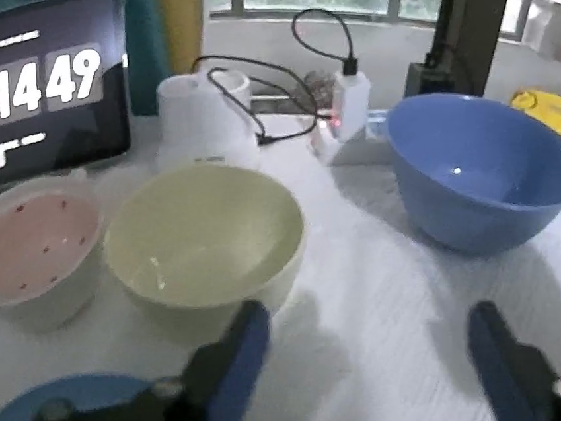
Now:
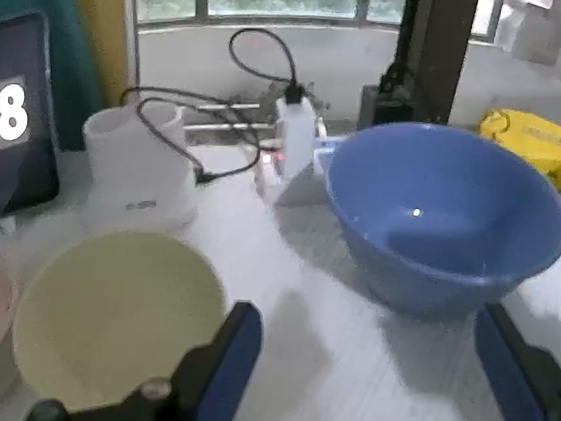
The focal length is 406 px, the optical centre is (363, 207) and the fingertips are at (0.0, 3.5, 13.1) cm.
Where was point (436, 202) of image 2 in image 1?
[476, 159]
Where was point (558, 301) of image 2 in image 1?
out of view
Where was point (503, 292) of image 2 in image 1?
[535, 224]
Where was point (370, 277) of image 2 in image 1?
[421, 217]
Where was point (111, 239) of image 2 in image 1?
[197, 171]
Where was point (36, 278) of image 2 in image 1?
[124, 203]
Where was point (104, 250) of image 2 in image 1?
[190, 180]
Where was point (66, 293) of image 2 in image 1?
[154, 217]
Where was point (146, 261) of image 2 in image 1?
[230, 193]
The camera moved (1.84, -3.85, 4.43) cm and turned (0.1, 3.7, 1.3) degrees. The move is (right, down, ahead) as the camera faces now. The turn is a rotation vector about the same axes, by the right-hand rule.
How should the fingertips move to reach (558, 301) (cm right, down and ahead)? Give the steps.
Same point in image 1: out of view, so can't triangulate
Estimated depth ≈ 29.9 cm
Right of the camera ≈ 16.0 cm
Down from the camera ≈ 7.6 cm
From the fingertips = (right, down, depth) - fingertips = (16.0, 7.6, 29.9) - (0.0, 3.5, 13.1) = (16.0, 4.1, 16.8) cm
Is that point where the fingertips would close? no
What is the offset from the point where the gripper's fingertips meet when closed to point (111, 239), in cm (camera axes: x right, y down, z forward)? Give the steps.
Same point in image 1: (197, 171)
Lens distortion: too large to triangulate
Estimated depth ≈ 20.2 cm
Right of the camera ≈ -14.6 cm
Down from the camera ≈ 1.8 cm
From the fingertips = (right, down, depth) - fingertips = (-14.6, 1.8, 20.2) - (0.0, 3.5, 13.1) = (-14.6, -1.7, 7.1) cm
Is that point where the fingertips would close? no
